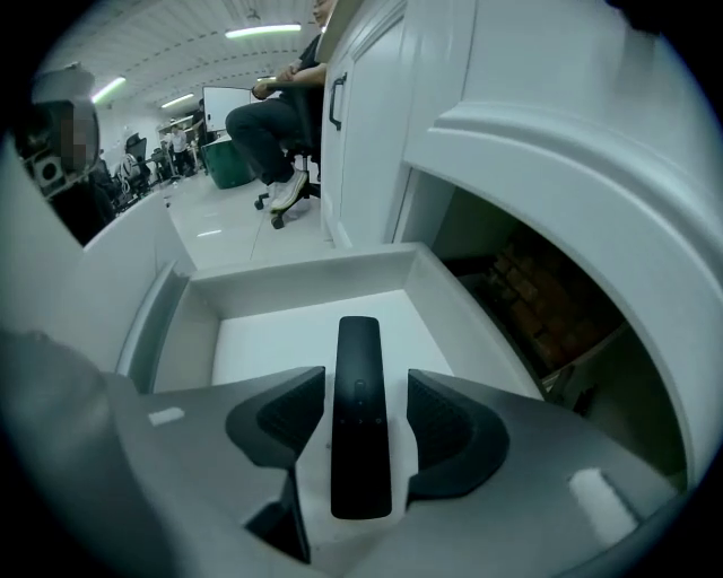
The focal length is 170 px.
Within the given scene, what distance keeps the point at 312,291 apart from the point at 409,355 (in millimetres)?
110

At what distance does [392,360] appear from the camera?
14.3 centimetres

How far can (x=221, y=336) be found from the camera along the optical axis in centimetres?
13.5

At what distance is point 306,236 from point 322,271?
2.498 ft

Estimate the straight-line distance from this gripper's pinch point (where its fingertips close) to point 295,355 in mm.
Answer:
61

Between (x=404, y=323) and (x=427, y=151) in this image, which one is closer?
(x=427, y=151)

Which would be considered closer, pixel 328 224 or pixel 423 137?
pixel 423 137

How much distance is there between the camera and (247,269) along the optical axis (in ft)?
0.405

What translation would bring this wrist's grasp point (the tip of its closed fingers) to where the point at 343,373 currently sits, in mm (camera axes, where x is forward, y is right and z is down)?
(11, -7, 12)

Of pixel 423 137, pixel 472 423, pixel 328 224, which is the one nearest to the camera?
pixel 472 423

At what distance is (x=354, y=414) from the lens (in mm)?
98

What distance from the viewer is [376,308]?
18.1 cm

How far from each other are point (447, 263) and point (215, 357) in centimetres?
31.3

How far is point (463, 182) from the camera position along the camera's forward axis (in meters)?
0.079

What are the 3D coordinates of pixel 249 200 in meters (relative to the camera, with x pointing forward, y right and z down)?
(1.190, -0.956, -0.724)

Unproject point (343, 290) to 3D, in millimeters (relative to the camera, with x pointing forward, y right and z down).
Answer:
(175, -19, 5)

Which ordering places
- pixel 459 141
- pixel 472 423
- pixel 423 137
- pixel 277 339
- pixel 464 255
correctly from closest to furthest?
1. pixel 472 423
2. pixel 459 141
3. pixel 423 137
4. pixel 277 339
5. pixel 464 255

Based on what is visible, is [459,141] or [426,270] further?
[426,270]

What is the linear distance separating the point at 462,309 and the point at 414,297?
0.212 feet

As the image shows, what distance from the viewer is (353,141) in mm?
234

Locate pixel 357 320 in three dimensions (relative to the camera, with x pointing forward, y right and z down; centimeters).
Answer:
(15.2, -0.5, 3.1)

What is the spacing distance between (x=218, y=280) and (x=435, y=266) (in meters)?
0.193

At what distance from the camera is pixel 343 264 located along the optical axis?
0.152 metres

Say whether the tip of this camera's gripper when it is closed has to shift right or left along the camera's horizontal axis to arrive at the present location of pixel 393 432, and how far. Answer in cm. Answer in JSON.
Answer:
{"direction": "right", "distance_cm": 3.0}

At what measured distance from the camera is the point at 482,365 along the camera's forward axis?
11.0 centimetres

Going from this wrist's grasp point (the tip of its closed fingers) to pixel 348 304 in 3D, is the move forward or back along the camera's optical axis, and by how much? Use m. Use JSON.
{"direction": "forward", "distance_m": 0.075}
